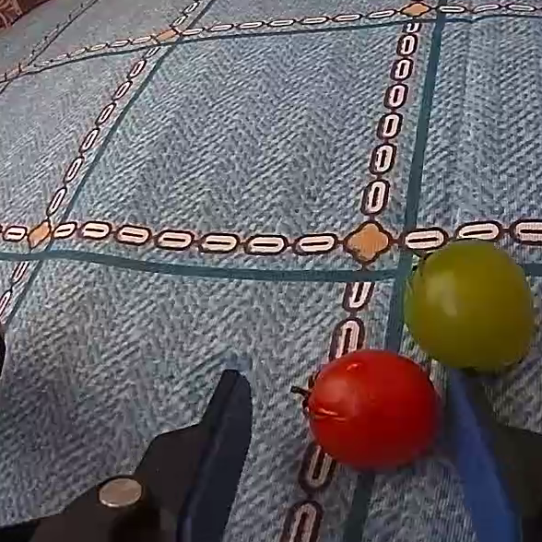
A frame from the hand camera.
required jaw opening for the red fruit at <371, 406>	2.7 cm.
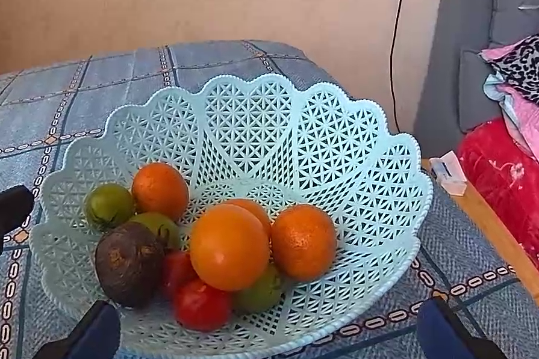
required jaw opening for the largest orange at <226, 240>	3.4 cm.
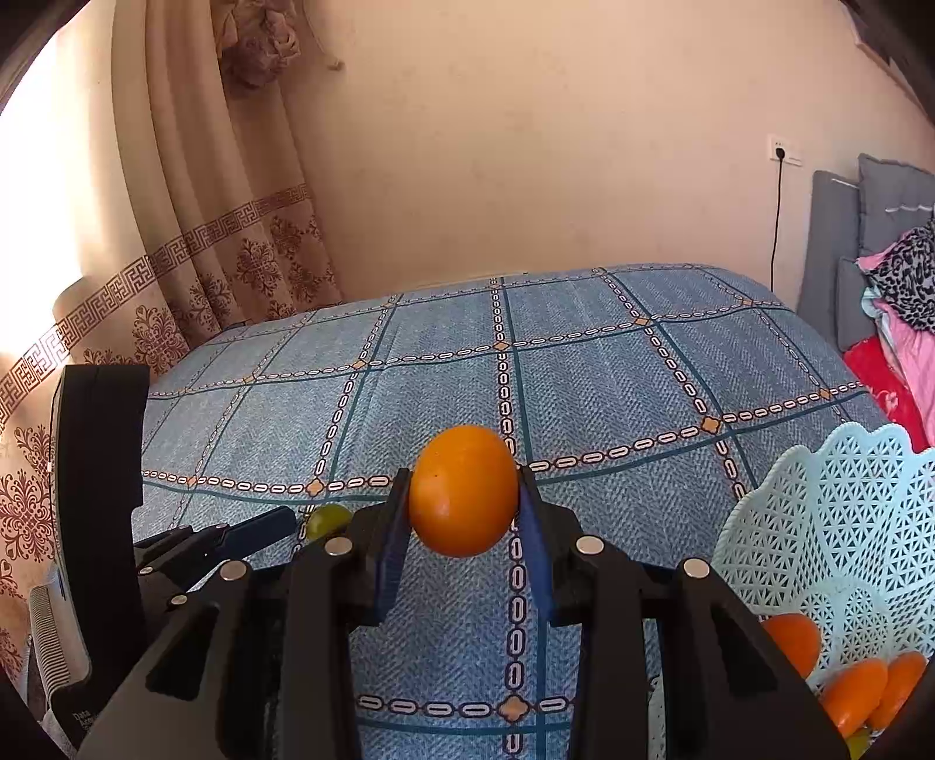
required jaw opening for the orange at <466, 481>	3.3 cm.
